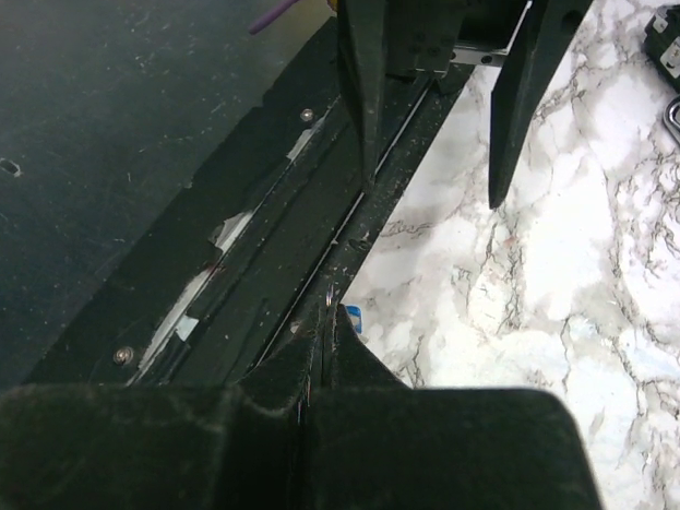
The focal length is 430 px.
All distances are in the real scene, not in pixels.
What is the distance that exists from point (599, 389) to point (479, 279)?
0.10 m

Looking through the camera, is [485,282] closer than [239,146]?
Yes

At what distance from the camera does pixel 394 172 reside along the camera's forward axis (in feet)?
1.17

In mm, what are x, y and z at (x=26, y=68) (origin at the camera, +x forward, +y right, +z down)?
(400, -291, -173)

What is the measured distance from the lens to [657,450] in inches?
10.20

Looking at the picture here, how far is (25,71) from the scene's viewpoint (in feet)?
1.31

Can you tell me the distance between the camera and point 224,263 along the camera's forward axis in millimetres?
313

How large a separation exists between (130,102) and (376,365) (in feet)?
1.26

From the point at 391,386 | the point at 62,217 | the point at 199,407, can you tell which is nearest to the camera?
the point at 199,407

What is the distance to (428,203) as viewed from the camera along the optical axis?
341 millimetres

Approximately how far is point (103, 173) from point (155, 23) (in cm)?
18.8

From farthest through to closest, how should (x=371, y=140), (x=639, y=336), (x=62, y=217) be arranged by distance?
(x=62, y=217) > (x=639, y=336) > (x=371, y=140)

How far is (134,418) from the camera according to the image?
33mm

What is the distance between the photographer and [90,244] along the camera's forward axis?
31.6 cm

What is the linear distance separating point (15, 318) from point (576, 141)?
46.0 cm

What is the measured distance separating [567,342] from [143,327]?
28.9 centimetres

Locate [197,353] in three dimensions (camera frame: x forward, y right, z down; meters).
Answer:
(0.284, -0.095, 0.065)

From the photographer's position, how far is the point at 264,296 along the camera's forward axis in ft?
1.00

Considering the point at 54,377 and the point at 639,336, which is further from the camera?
the point at 639,336

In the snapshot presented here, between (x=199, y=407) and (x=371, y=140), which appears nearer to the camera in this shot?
(x=199, y=407)

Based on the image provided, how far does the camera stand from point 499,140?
202 millimetres

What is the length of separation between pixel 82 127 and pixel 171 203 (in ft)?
0.39

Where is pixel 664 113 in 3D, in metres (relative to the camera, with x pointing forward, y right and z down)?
(0.392, 0.303, -0.132)
